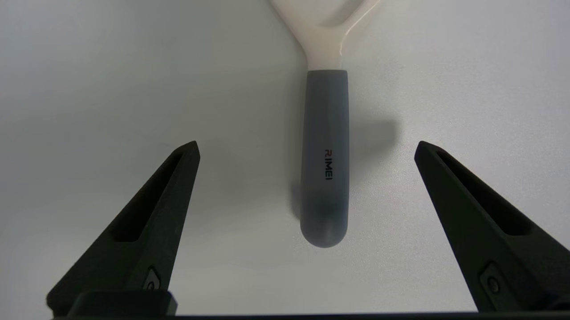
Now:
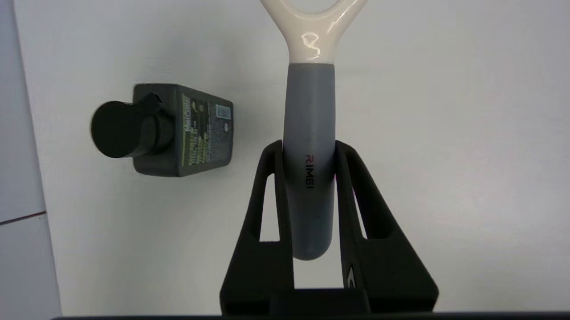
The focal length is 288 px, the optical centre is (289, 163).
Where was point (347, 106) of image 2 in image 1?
out of view
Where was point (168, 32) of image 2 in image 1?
out of view
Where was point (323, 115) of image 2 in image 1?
moved
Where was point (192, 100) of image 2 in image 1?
out of view
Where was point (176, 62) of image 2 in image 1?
out of view
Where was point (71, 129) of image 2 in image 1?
out of view
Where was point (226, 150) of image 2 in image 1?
out of view
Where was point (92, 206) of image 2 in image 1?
out of view
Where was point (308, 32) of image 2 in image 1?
moved
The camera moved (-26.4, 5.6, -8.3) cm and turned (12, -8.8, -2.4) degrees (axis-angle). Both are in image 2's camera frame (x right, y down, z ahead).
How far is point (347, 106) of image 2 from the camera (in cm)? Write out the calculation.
Same point in image 1: out of view, so can't triangulate
Depth by eye ≈ 26.8 cm
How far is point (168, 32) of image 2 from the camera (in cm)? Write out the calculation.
Same point in image 1: out of view, so can't triangulate
Depth by eye ≈ 29.1 cm
